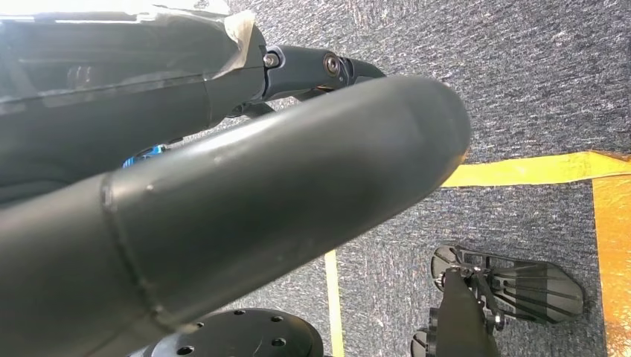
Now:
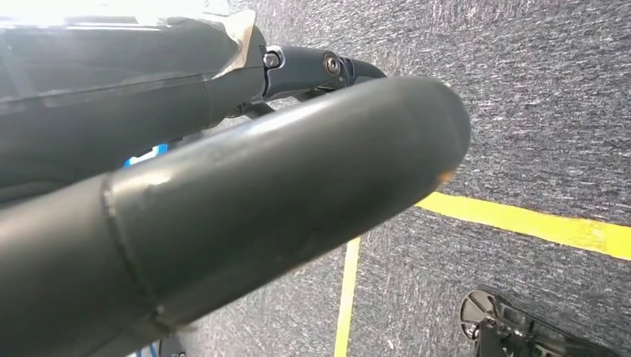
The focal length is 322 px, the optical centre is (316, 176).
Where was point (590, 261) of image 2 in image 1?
[518, 193]
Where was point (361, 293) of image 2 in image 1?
[344, 283]
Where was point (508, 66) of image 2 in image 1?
[422, 50]
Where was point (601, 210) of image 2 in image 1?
[516, 149]
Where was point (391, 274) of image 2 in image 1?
[367, 256]
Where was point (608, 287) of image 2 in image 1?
[535, 211]
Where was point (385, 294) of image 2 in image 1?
[366, 277]
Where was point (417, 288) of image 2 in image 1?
[392, 262]
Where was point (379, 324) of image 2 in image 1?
[366, 307]
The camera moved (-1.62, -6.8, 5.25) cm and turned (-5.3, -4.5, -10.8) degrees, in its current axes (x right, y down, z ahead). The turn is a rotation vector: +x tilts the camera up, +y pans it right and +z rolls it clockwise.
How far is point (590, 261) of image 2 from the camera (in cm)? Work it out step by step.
Same point in image 1: (518, 193)
Lens distortion: small
Corrected for the turn = (518, 193) rotated by (5.3, 4.5, 10.8) degrees = (549, 205)
Parallax in y = 205 - 261 = -56 px
Pixels from centre = 205 - 176 = 29 px
Depth = (focal length × move down - pixels from centre × move ahead) / parallax = (322 × (-6.8) - 29 × 5.25) / (-56) = (-2189.6 - 152.25) / (-56) = -2341.85 / (-56) = 41.8 cm
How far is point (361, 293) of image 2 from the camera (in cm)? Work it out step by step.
Same point in image 1: (344, 283)
Lens distortion: small
Corrected for the turn = (344, 283) rotated by (5.3, 4.5, 10.8) degrees = (351, 257)
Parallax in y = 257 - 293 = -36 px
Pixels from centre = 257 - 176 = 81 px
Depth = (focal length × move down - pixels from centre × move ahead) / parallax = (322 × (-6.8) - 81 × 5.25) / (-36) = (-2189.6 - 425.25) / (-36) = -2614.85 / (-36) = 72.6 cm
